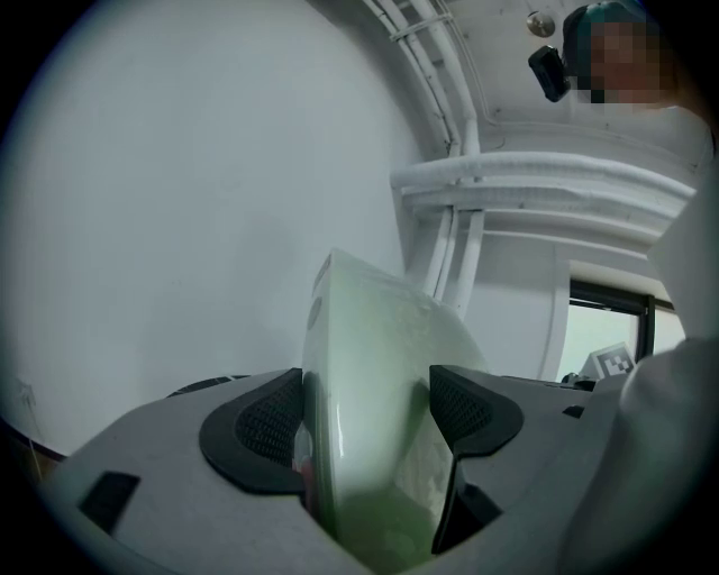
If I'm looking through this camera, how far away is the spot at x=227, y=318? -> About 475 mm.
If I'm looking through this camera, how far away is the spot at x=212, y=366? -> About 441 mm.
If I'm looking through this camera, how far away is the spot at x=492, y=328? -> About 839 mm.
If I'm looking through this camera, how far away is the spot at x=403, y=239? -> About 1193 mm.
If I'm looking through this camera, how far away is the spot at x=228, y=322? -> About 479 mm.
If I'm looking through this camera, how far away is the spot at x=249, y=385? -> About 58 mm.
